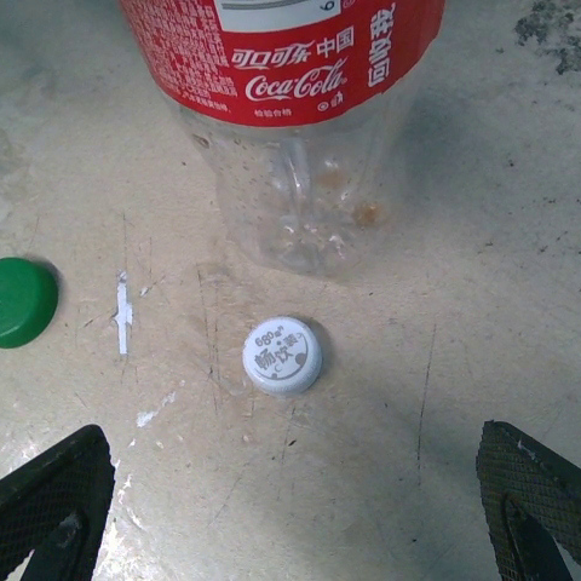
With the camera looking straight north, which compass direction, east or west, leads from the white cap at (x=283, y=354) toward the green cap at (x=9, y=299)?
Answer:
west
If the green cap at (x=9, y=299) and the white cap at (x=283, y=354) are sorted by x with reverse=False, which ends up last, the white cap at (x=283, y=354) or the green cap at (x=9, y=299)?
Answer:
the white cap
